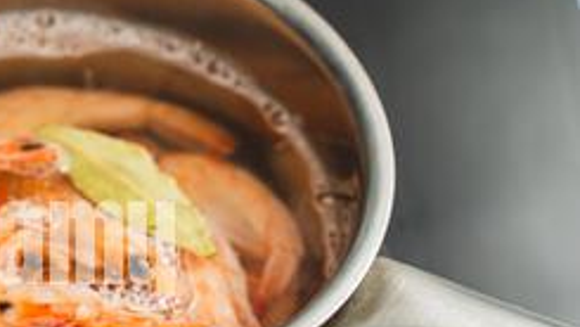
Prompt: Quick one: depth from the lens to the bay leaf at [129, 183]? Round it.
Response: 55 cm

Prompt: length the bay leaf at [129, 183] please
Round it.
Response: 6 cm

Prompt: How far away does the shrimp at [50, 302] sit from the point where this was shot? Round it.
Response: 53 cm

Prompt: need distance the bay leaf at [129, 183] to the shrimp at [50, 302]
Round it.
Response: 4 cm

